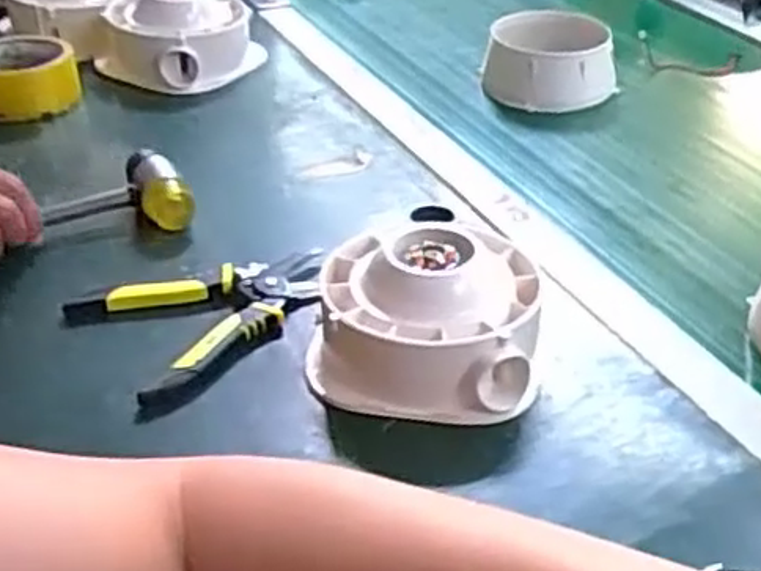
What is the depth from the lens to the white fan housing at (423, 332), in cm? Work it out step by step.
Edge pixels: (316, 324), (541, 324)
Actual size across the line of sight ≈ 13.1 cm
Size in the image = 541 - 316 = 225 px
Focal length ≈ 1010 px
Depth = focal length * actual size / size in the image = 1010 * 13.1 / 225 = 58.8 cm
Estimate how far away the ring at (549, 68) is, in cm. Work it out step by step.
Edge pixels: (481, 69), (616, 69)
Actual size across the line of sight ≈ 12.7 cm
Size in the image = 616 - 481 = 135 px
Depth = focal length * actual size / size in the image = 1010 * 12.7 / 135 = 95.0 cm
